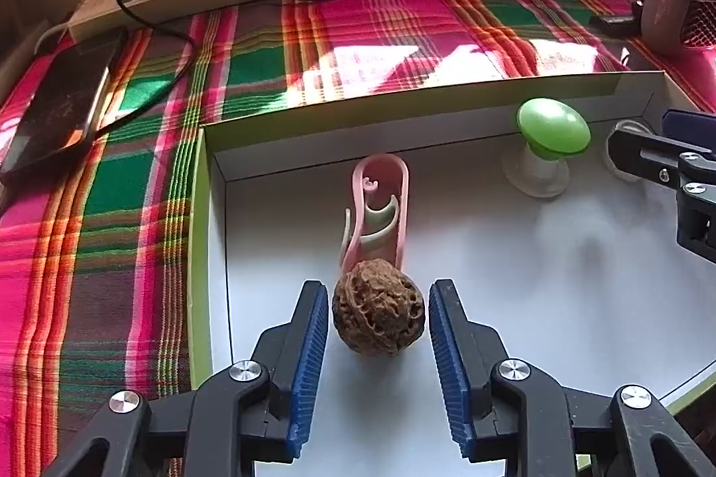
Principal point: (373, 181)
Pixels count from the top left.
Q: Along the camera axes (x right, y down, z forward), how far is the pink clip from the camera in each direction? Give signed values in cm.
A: (0.2, -0.5, 15.9)
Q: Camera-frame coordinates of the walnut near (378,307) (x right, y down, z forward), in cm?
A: (0.0, 3.4, 11.5)
